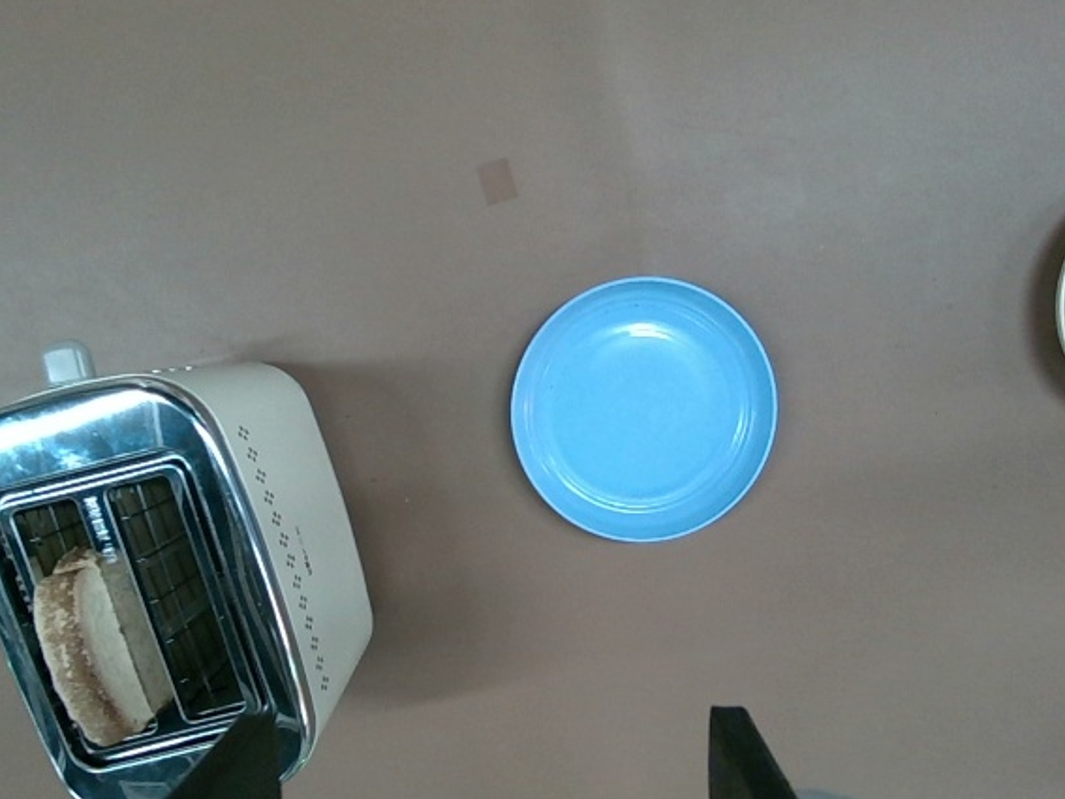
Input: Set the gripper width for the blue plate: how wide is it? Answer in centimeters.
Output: 20.0
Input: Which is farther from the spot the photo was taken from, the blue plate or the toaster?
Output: blue plate
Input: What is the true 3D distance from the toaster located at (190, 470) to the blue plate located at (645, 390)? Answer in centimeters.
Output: 32.0
